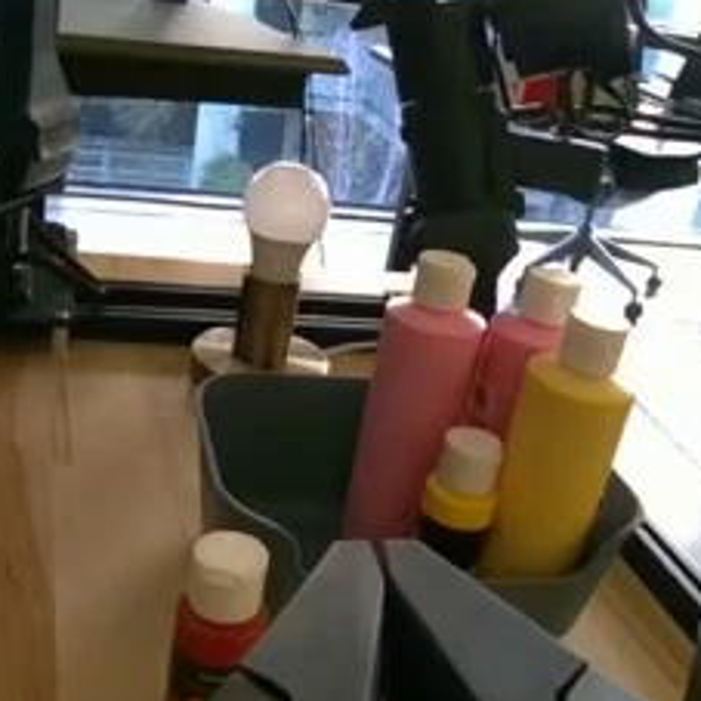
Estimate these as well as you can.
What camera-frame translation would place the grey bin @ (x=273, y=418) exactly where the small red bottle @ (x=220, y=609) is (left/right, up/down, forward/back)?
1.4 centimetres left, 6.5 centimetres down and 19.2 centimetres back.
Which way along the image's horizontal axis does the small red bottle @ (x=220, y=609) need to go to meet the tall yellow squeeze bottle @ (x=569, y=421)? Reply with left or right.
Right.
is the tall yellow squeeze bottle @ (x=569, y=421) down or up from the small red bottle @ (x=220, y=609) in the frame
Up.
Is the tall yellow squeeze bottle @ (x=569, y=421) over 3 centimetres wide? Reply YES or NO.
YES.
